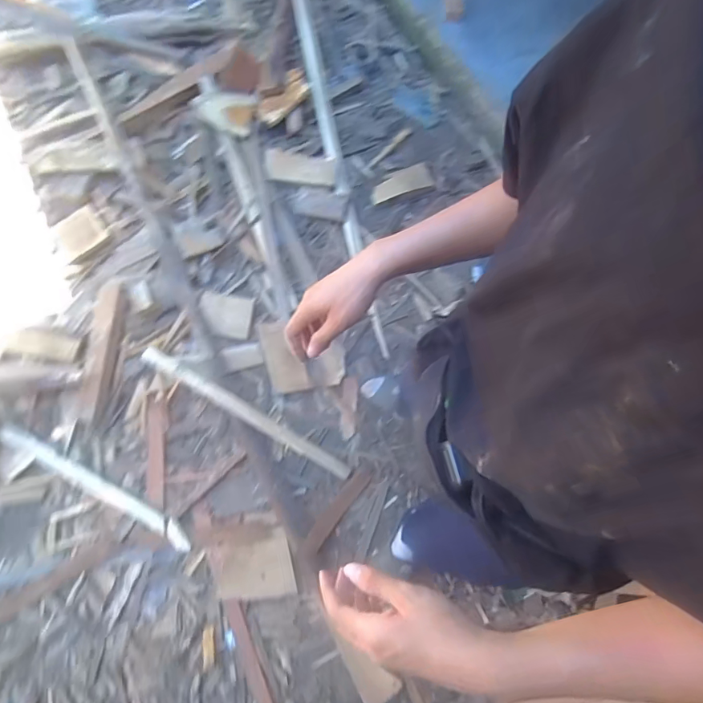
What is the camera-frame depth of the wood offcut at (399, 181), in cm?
178.3
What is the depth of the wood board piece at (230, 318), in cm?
148.9
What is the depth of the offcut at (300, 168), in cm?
168.3
